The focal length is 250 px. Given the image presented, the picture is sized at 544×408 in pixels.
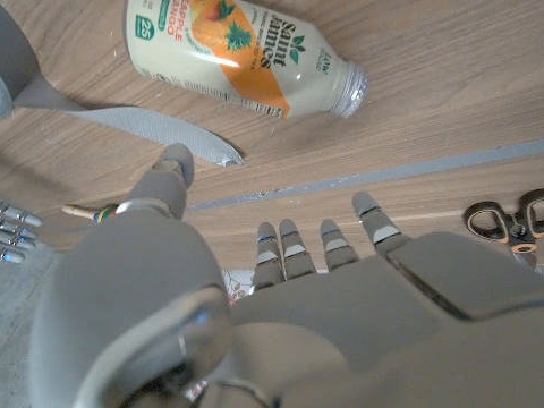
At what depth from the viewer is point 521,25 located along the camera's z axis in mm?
206

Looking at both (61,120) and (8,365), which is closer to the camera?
(61,120)

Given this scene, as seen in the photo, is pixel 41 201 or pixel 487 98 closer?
pixel 487 98

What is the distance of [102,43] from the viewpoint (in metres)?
0.25

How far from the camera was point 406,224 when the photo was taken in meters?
0.42

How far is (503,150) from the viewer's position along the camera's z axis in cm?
29.2

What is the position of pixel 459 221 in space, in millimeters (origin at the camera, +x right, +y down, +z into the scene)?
(277, 25, 399)

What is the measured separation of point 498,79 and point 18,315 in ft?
4.05

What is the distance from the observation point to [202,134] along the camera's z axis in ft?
1.01

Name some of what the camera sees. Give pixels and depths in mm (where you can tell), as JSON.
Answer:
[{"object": "bottle", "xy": [243, 59]}, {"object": "scissors", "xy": [519, 214], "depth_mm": 366}]

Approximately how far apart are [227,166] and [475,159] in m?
0.30

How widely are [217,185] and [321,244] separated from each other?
0.23 m

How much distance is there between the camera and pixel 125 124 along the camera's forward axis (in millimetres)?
325

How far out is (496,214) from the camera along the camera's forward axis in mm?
362

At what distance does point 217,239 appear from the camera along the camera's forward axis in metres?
0.56

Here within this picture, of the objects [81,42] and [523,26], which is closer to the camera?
[523,26]

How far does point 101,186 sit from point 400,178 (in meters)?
0.51

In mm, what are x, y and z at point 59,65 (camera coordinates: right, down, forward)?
(-246, -147, 276)
